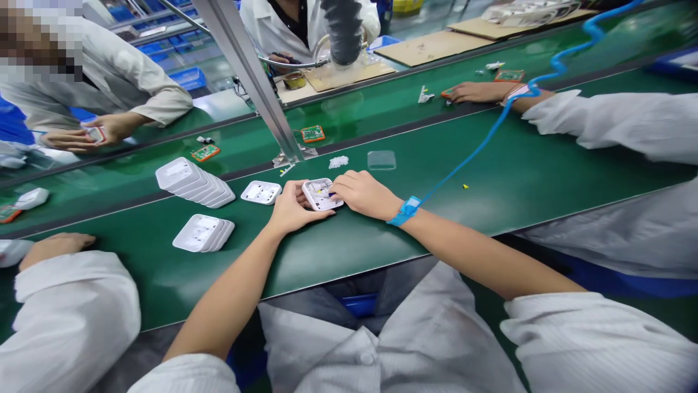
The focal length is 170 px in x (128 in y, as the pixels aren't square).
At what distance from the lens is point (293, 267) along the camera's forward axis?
29.4cm

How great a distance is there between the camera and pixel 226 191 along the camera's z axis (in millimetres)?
341

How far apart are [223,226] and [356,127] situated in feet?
2.319

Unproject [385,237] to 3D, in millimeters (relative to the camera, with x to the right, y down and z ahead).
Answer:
(64, 98, 324)

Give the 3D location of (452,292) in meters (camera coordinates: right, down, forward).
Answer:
(0.202, 0.255, 0.383)

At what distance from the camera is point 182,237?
0.892 feet

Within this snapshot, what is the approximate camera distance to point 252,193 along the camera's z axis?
1.199ft

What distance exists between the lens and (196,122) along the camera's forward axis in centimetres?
62.1

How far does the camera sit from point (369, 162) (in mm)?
423

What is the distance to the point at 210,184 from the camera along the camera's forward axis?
29.9 centimetres

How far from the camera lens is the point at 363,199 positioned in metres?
0.283

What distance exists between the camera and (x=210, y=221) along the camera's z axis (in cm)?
29.0

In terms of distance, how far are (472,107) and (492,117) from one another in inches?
3.47

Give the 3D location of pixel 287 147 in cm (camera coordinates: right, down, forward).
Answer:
(-13.9, -14.6, 36.8)
